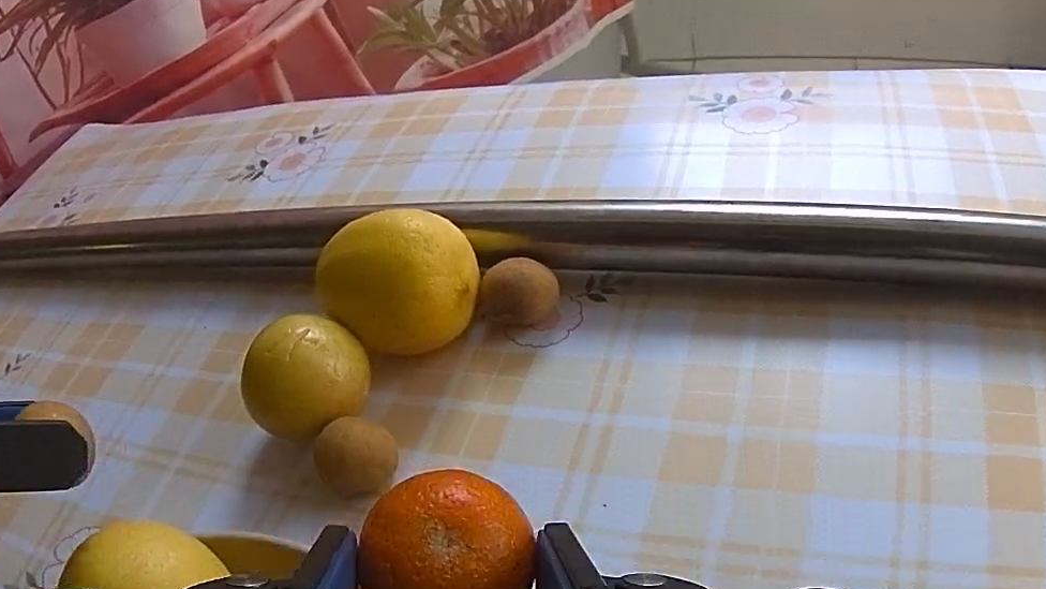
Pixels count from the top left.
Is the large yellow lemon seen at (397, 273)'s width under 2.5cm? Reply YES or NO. NO.
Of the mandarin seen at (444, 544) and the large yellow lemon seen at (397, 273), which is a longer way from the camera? The large yellow lemon.
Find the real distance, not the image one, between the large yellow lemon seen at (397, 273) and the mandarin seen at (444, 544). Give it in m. About 0.160m.
